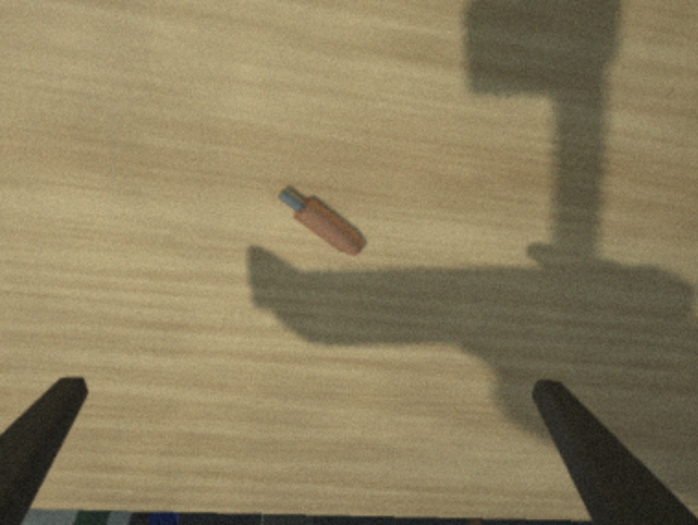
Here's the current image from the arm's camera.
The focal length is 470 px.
Estimate depth: the plug at (x=323, y=223).
Answer: ~0.191 m
What's the distance from my viewpoint to the spot at pixel (x=378, y=159)?
Answer: ~0.191 m
does the spot at pixel (x=345, y=415) exceed 0.6 m in distance from the camera
Answer: No
Checking: how far is the spot at pixel (x=109, y=282) from the plug at (x=323, y=223)?
Answer: ~0.102 m
Depth to the spot at pixel (x=205, y=330), please.
Answer: ~0.227 m
How far is the spot at pixel (x=376, y=446) beyond the spot at pixel (x=109, y=282) as seen from the camera?
Answer: ~0.088 m
Find the depth of the spot at pixel (x=680, y=356).
Answer: ~0.280 m
What's the distance to the spot at pixel (x=297, y=295) from the camera position?
Answer: ~0.223 m
